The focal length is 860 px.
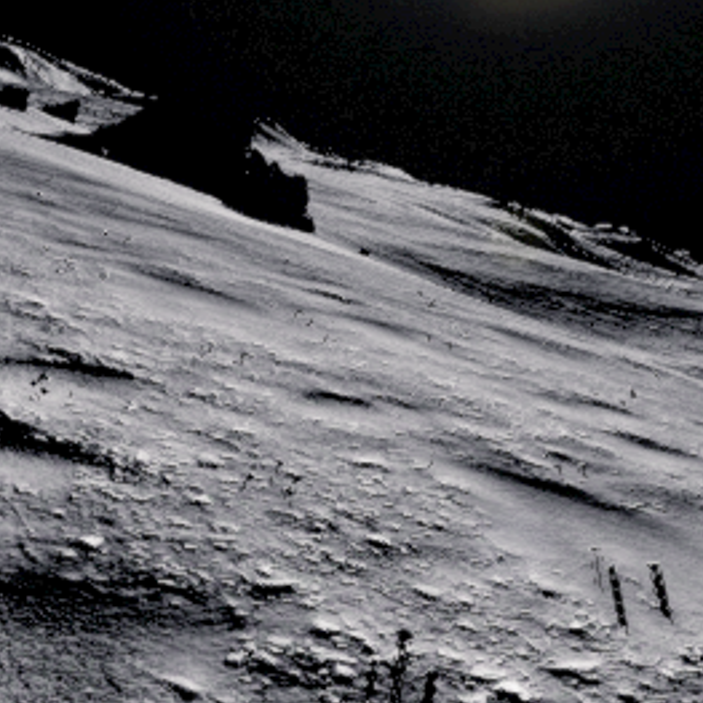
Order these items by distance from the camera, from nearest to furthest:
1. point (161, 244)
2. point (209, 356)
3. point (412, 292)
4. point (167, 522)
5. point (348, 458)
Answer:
1. point (167, 522)
2. point (348, 458)
3. point (209, 356)
4. point (161, 244)
5. point (412, 292)

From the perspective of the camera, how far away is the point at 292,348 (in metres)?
5.99

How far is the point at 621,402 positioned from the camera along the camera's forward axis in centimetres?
699

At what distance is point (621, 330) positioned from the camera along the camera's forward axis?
61.2 metres

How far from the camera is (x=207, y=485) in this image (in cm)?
325

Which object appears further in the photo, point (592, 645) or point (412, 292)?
point (412, 292)

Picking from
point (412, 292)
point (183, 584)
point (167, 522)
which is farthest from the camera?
point (412, 292)

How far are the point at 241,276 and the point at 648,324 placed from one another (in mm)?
60943

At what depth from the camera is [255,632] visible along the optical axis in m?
2.35

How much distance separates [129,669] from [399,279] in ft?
37.1

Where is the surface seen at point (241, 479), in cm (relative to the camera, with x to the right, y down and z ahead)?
(-39, 49, 338)

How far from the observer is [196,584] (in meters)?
2.53

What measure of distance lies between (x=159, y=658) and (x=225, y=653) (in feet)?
0.53

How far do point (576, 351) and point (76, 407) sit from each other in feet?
23.8

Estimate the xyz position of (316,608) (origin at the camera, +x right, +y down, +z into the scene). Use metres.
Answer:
(-0.08, 0.75, 2.54)

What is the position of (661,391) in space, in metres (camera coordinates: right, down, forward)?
(3.36, 0.44, 8.78)

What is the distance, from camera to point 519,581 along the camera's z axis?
3013 millimetres

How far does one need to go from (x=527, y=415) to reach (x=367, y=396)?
1.23m

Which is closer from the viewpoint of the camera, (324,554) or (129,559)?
(129,559)

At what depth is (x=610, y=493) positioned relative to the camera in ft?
14.2

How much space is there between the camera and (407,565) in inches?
116

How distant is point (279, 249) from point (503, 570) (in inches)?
371

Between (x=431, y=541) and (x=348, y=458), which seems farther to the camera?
(x=348, y=458)
